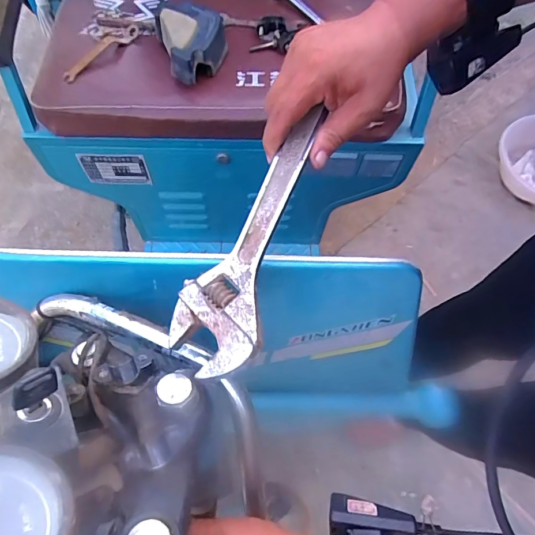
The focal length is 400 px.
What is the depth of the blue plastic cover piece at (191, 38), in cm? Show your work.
Edge pixels: (188, 2), (188, 86)
Physical size ≈ 13.6 cm
Size in the image = 86 - 2 = 84 px
Depth = focal length · physical size / size in the image = 400 · 13.6 / 84 = 64.8 cm
